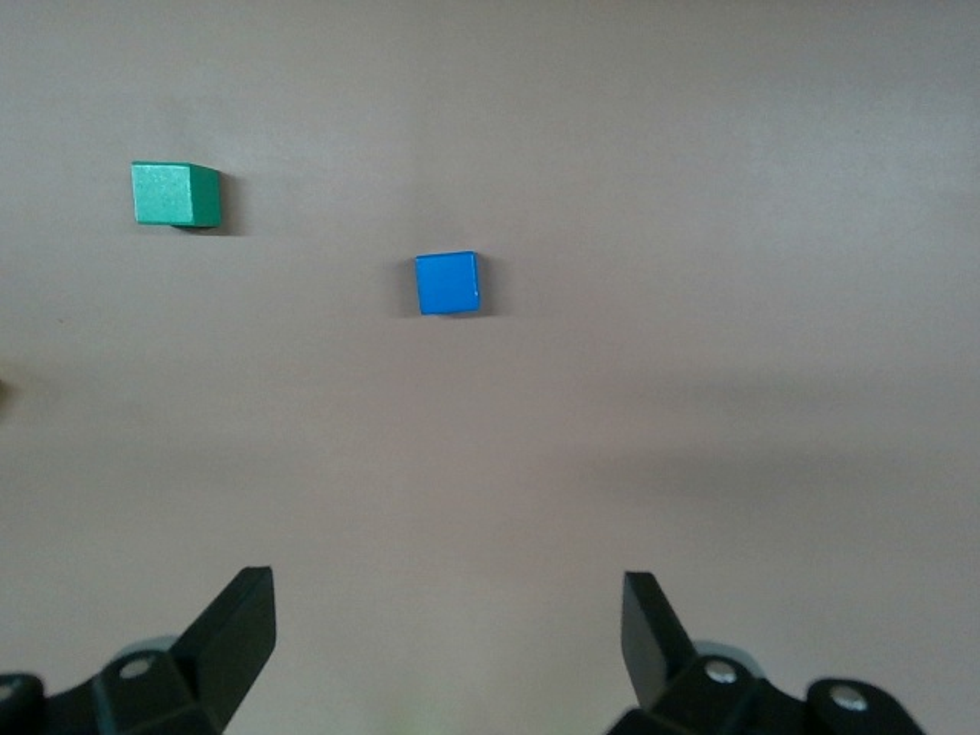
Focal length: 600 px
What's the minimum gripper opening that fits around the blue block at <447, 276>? Approx. 0.050 meters.
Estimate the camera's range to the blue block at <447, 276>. Approx. 0.500 meters.
